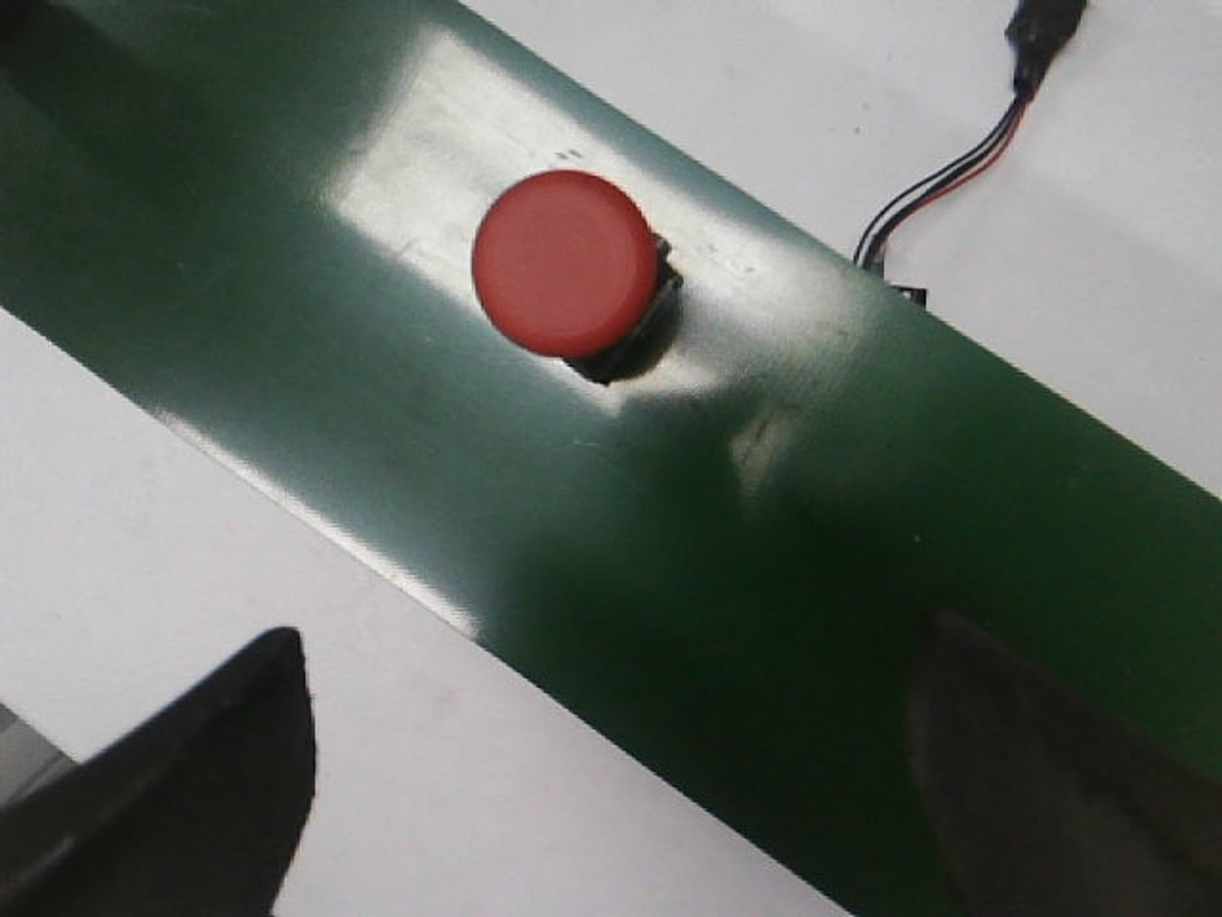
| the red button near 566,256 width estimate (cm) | 3 |
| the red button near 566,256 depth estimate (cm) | 16 |
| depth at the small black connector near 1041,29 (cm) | 30 |
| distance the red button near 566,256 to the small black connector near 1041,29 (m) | 0.23 |
